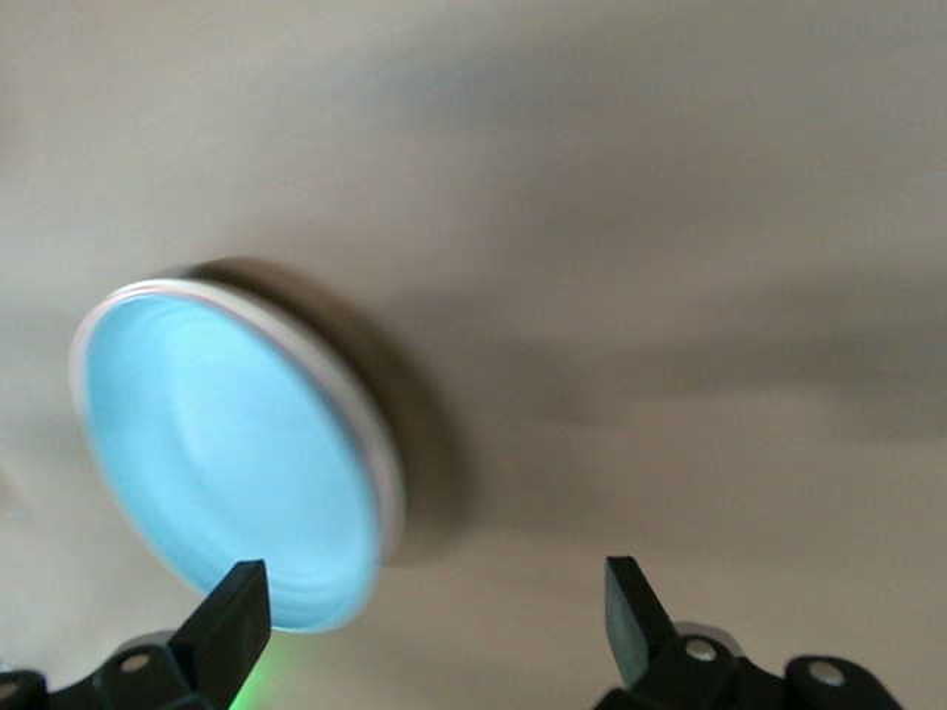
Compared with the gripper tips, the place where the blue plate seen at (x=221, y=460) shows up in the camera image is higher.
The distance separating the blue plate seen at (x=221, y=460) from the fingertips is 213 millimetres.
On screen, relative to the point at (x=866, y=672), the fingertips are higher.
